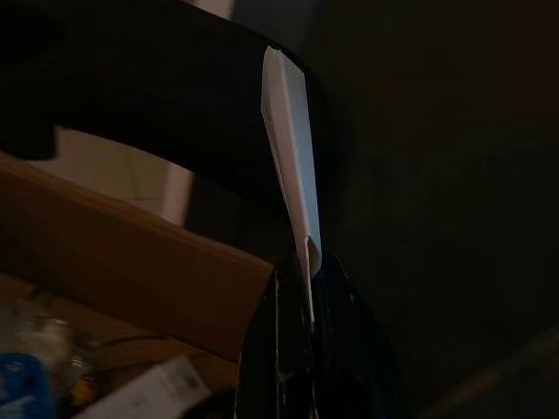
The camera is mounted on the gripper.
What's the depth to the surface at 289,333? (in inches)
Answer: 2.8
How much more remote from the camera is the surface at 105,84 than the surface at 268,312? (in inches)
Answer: 14.0
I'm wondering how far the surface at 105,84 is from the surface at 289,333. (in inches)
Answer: 17.7
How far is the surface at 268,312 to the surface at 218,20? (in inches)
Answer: 17.8
